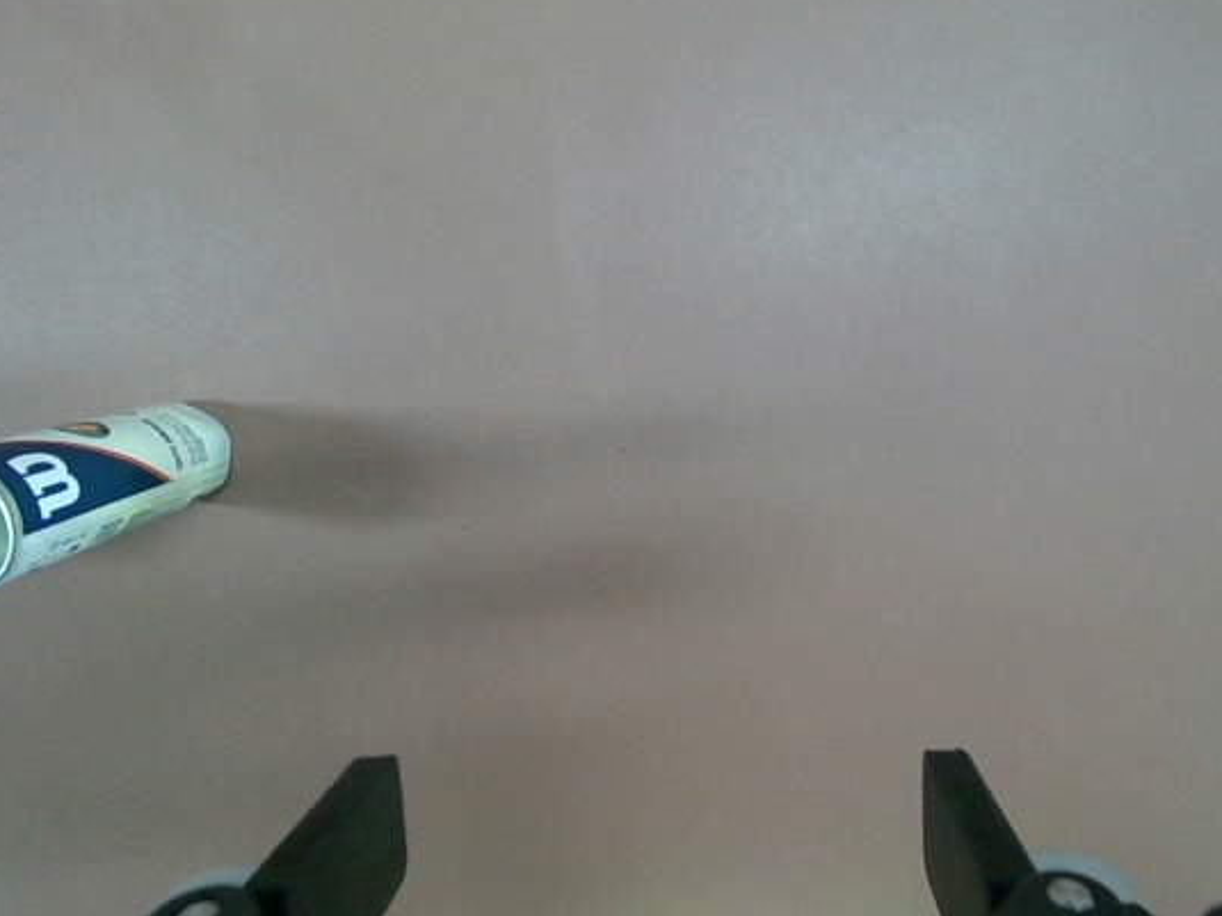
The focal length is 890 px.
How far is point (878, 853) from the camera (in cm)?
69.2
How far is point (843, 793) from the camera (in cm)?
68.3
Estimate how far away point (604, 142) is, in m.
0.601
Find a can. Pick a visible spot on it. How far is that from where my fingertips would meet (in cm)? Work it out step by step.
Where the fingertips would meet: at (664, 768), depth ≈ 16.4 cm
Can: at (69, 487), depth ≈ 47.8 cm
Ahead = object depth - fingertip depth = 47.8 - 16.4 = 31.4 cm
Right of the fingertips ≈ -34.6 cm
Down from the fingertips ≈ -3.7 cm
Straight-line distance = √(ahead² + right² + down²) = √(31.4² + (-34.6)² + (-3.7)²) = 46.9 cm
